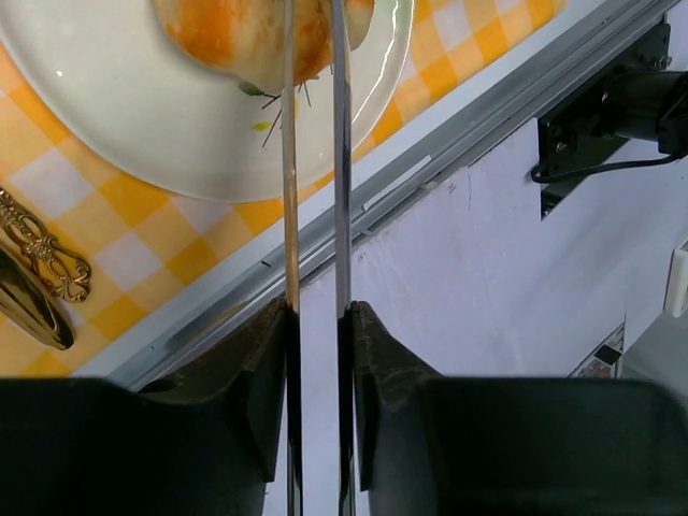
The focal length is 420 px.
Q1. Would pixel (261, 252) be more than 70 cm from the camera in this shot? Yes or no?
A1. no

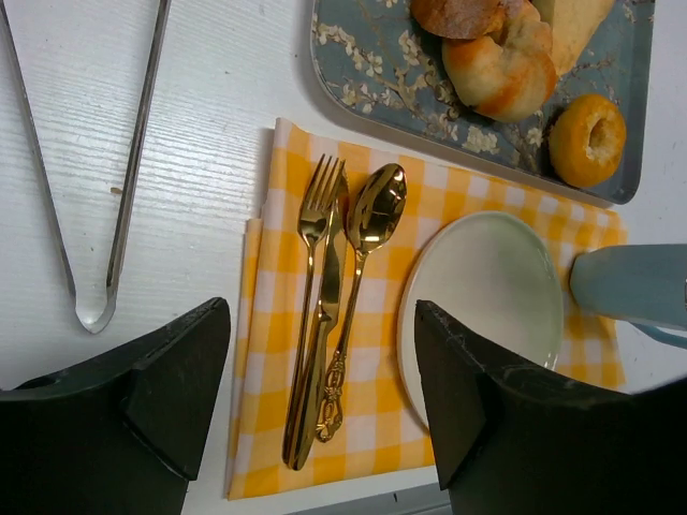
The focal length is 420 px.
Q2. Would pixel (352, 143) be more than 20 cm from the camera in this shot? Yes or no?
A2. yes

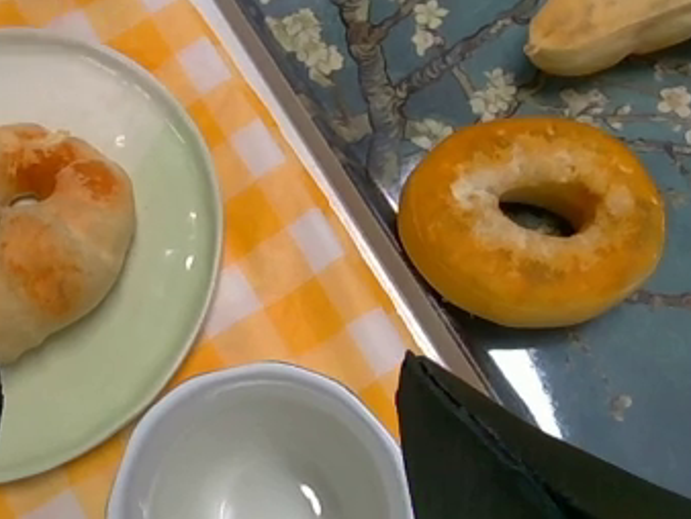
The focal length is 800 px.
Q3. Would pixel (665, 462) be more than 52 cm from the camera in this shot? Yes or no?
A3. no

